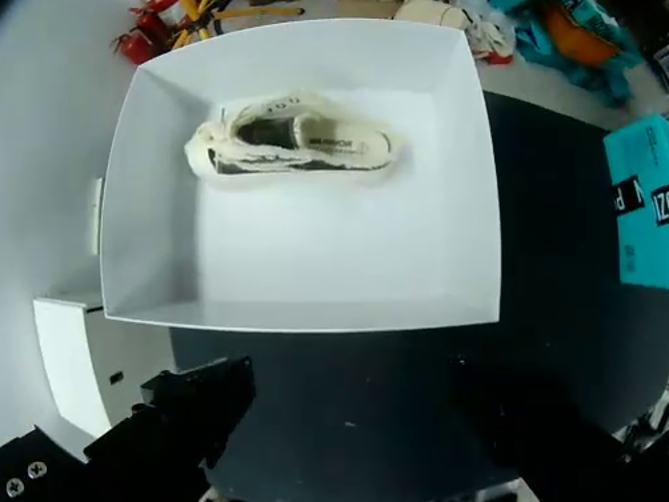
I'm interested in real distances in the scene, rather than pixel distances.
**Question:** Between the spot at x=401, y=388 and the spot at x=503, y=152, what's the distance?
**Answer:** 36.4cm

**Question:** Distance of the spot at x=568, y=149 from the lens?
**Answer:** Close to 33.1cm.

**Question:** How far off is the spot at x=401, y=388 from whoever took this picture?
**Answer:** The spot at x=401, y=388 sits about 33.6cm away.

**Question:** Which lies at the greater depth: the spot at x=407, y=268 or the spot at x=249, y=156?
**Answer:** The spot at x=407, y=268 is the farther one.

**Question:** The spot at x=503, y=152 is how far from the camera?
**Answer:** 33.9cm, roughly.

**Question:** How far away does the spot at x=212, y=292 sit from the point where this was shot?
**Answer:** About 34.4cm.

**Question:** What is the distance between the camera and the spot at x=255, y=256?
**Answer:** Looks like 34.3cm.

